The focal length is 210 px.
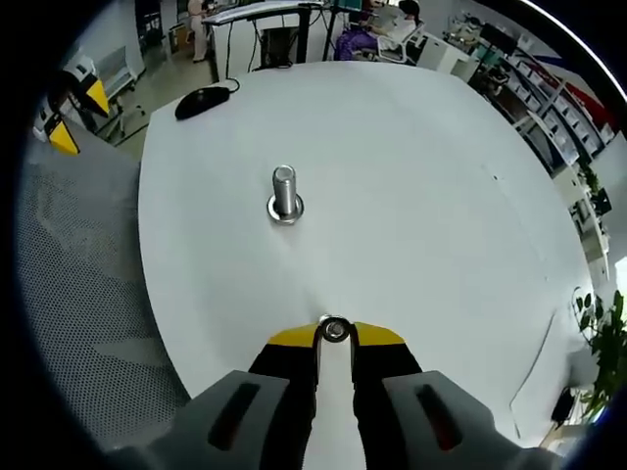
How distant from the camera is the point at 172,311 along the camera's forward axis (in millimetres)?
158

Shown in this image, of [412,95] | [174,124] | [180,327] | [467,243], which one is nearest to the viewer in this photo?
[180,327]

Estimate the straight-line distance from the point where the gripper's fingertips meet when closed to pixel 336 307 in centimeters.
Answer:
6.2

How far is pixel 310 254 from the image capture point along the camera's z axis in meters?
0.206

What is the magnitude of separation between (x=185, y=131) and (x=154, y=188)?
12.0 cm

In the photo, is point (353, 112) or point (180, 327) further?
point (353, 112)

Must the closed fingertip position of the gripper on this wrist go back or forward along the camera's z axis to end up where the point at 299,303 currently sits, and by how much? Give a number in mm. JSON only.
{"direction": "forward", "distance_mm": 57}

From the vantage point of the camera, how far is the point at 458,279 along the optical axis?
216 mm

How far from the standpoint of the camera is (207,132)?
0.259m

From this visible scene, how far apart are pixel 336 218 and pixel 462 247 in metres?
0.176

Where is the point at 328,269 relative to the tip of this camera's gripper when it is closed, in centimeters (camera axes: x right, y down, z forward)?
(-1.0, -2.0, 7.4)

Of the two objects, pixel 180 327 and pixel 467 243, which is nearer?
pixel 180 327

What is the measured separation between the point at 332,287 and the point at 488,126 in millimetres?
683

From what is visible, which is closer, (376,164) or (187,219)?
(187,219)

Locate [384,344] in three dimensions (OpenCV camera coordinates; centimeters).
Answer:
(2.6, 5.0, 8.2)

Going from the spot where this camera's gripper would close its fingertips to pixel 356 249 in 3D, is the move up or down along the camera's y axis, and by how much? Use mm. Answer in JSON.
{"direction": "up", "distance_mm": 40}

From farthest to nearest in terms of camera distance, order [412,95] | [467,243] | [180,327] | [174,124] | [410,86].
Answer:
[410,86]
[412,95]
[174,124]
[467,243]
[180,327]

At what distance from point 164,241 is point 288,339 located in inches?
7.96

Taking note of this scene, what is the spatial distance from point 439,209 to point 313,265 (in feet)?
0.616

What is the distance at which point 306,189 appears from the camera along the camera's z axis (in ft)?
0.773

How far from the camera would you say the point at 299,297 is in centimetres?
18.7

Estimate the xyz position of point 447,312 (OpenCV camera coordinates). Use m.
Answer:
(0.138, 0.091, 0.198)

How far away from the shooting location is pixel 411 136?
31.2 cm

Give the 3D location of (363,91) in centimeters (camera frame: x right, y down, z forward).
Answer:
(7.7, -30.4, 36.0)

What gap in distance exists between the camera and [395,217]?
23.7 cm

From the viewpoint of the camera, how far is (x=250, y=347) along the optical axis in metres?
0.161

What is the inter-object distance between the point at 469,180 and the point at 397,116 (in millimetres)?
181
